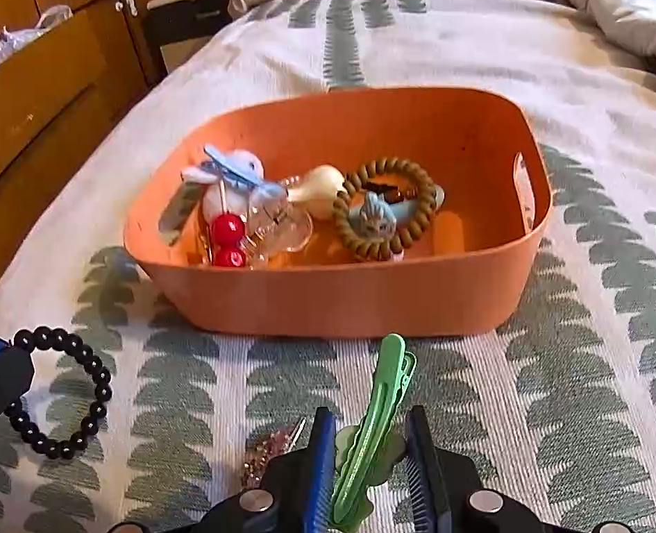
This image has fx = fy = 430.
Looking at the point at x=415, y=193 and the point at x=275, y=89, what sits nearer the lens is the point at x=415, y=193.
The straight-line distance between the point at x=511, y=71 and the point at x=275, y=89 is 25.1 centimetres.
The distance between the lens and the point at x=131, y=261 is 27.4 centimetres.
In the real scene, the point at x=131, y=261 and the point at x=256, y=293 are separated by 14.4 centimetres, point to point.
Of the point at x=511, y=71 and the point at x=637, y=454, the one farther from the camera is the point at x=511, y=71.
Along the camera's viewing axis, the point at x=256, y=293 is 17.7 centimetres out.
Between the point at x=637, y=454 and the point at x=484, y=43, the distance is 51.9 centimetres.
